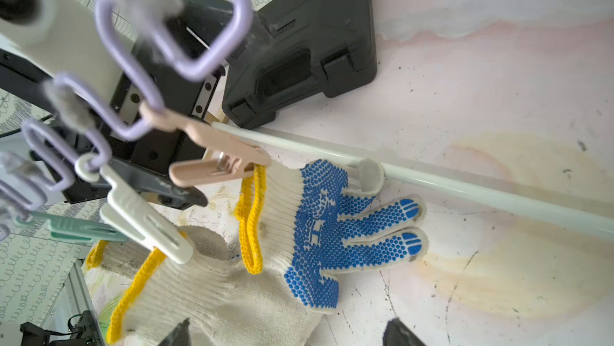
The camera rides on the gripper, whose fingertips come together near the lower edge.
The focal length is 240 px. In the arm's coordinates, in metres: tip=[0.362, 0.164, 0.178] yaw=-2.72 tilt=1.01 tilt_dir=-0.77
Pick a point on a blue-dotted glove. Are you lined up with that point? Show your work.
Blue-dotted glove: at (322, 237)
Spot straight below the gripper: (373, 327)
Error right in the picture ≈ -0.011 m
Error up in the picture ≈ 0.060 m
Picture right, in the arm's axes = (cos(yaw), sin(yaw)) = (cos(-2.72), sin(-2.72)) = (-0.912, -0.409)
Picture up, in the arm's axes = (-sin(yaw), cos(yaw)) = (0.409, -0.912)
Move = error right × picture right + error up × picture up = -0.011 × (-0.912, -0.409) + 0.060 × (0.409, -0.912) = (0.035, -0.050) m
New position = tip + move = (0.362, 0.164) + (0.035, -0.050) = (0.397, 0.114) m
Length of the move = √(0.035² + (-0.050)²) = 0.061 m
Lined up (within 0.02 m)? 0.061 ≥ 0.02, so no
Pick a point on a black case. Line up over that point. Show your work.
Black case: at (320, 55)
Spot straight below the gripper: (373, 327)
Error right in the picture ≈ -0.008 m
Error up in the picture ≈ 0.274 m
Picture right, in the arm's axes = (cos(yaw), sin(yaw)) = (cos(-2.72), sin(-2.72)) = (-0.912, -0.409)
Picture up, in the arm's axes = (-sin(yaw), cos(yaw)) = (0.409, -0.912)
Move = error right × picture right + error up × picture up = -0.008 × (-0.912, -0.409) + 0.274 × (0.409, -0.912) = (0.119, -0.247) m
New position = tip + move = (0.362, 0.164) + (0.119, -0.247) = (0.481, -0.083) m
Length of the move = √(0.119² + (-0.247)²) = 0.274 m
Lined up before moving (within 0.02 m)? 0.274 ≥ 0.02, so no
